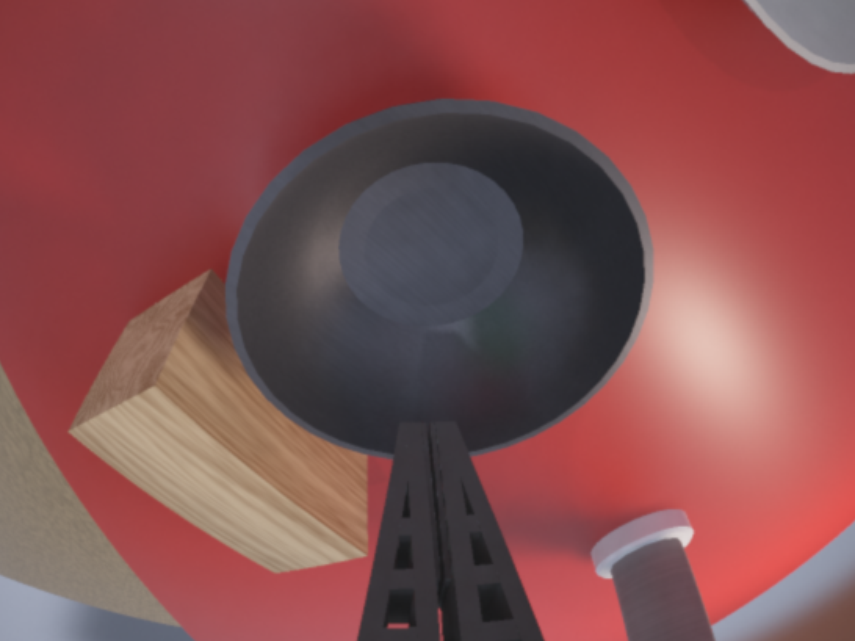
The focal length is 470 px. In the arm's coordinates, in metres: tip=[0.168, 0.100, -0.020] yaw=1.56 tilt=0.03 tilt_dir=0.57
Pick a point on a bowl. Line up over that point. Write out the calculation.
Bowl: pixel (440, 276)
Going straight down, the gripper lands at: (403, 265)
Gap right in the picture ≈ 0.013 m
Gap up in the picture ≈ -0.005 m
Picture right, in the arm's axes = (cos(yaw), sin(yaw)) = (cos(1.56), sin(1.56)) = (0.011, 1.000)
Picture up, in the arm's axes = (-sin(yaw), cos(yaw)) = (-1.000, 0.011)
Move = gap right × picture right + gap up × picture up = 0.013 × (0.011, 1.000) + (-0.005) × (-1.000, 0.011) = (0.005, 0.013) m
Target = tip + move = (0.168, 0.100) + (0.005, 0.013) = (0.173, 0.113) m
Distance to move = √(0.005² + 0.013²) = 0.014 m
Already lined up (within 0.02 m)? 0.014 < 0.02, so yes
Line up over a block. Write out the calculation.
Block: pixel (221, 439)
Going straight down, the gripper lands at: (403, 265)
Gap right in the picture ≈ -0.057 m
Gap up in the picture ≈ -0.026 m
Picture right, in the arm's axes = (cos(yaw), sin(yaw)) = (cos(1.56), sin(1.56)) = (0.011, 1.000)
Picture up, in the arm's axes = (-sin(yaw), cos(yaw)) = (-1.000, 0.011)
Move = gap right × picture right + gap up × picture up = -0.057 × (0.011, 1.000) + (-0.026) × (-1.000, 0.011) = (0.025, -0.057) m
Target = tip + move = (0.168, 0.100) + (0.025, -0.057) = (0.193, 0.043) m
Distance to move = √(0.025² + (-0.057)²) = 0.062 m
Already lined up (within 0.02 m)? 0.062 ≥ 0.02, so no
